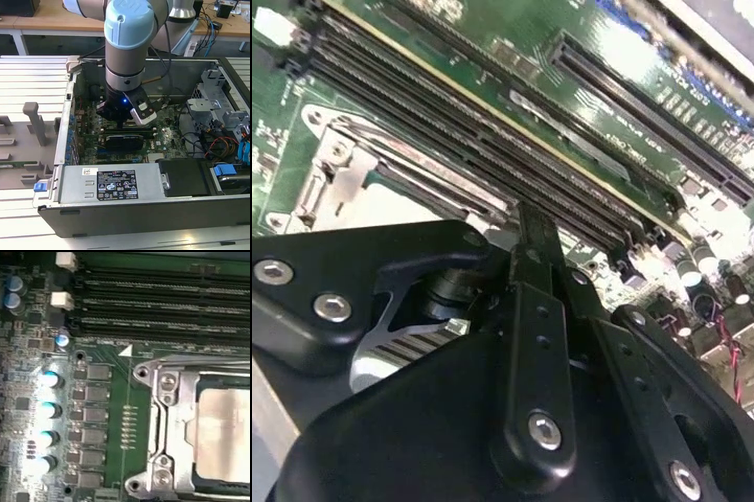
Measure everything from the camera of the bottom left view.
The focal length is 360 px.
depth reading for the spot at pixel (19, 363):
7.4 inches.
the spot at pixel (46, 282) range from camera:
7.6 inches.
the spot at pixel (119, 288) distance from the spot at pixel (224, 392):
3.0 inches.
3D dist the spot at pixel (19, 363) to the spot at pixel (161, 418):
3.1 inches.
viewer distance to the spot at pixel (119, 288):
7.5 inches.
